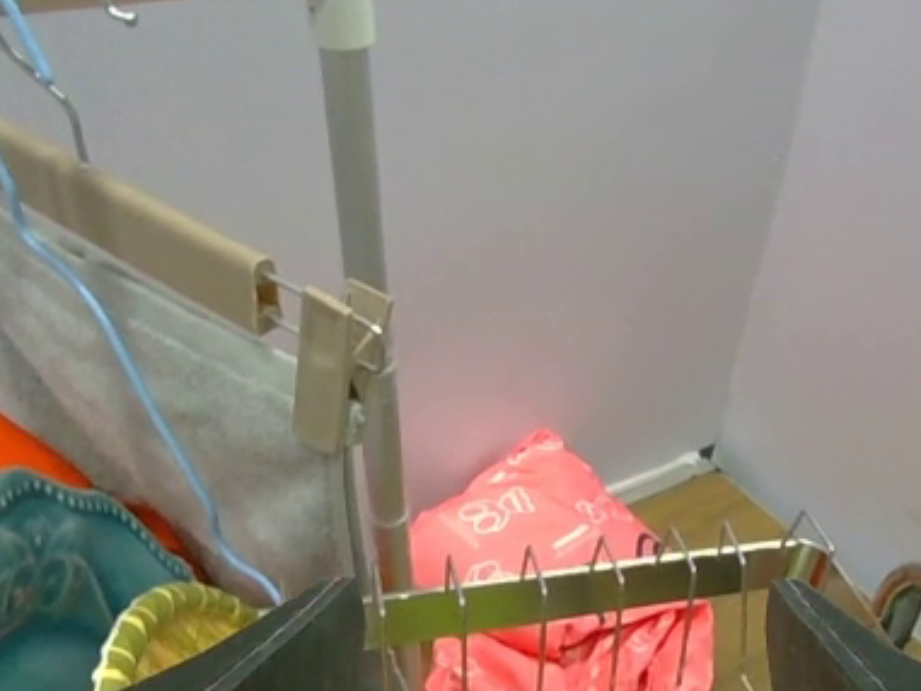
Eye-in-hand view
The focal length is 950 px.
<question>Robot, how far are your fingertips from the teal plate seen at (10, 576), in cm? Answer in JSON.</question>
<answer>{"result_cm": 14.0}</answer>
